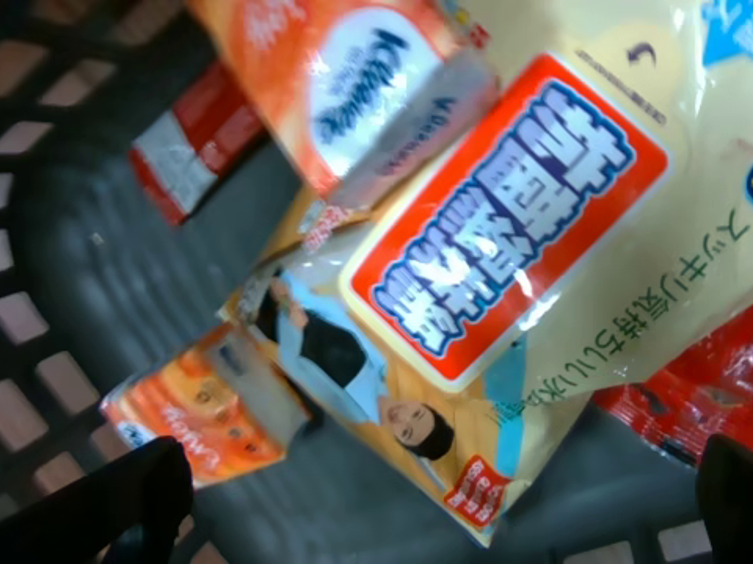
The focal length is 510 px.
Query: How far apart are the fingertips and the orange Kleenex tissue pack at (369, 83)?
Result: Around 3.1 inches, I'd say.
